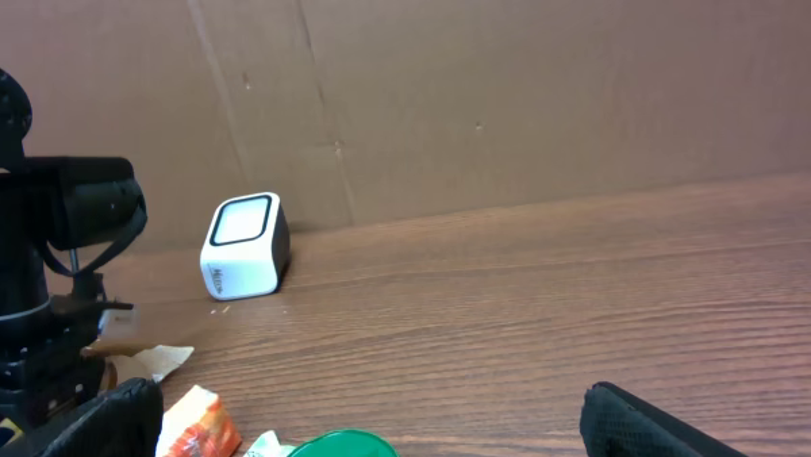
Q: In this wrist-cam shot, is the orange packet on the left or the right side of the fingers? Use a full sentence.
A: Aligning the TCP with the orange packet requires a shift to the left.
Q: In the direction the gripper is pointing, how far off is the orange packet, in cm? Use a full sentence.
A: Measured along the approach axis, the fingertips are short of the orange packet by 13.7 centimetres.
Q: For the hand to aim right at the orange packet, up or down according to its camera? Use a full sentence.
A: Going by the hand-eye camera, the hand must shift toward the orange packet down.
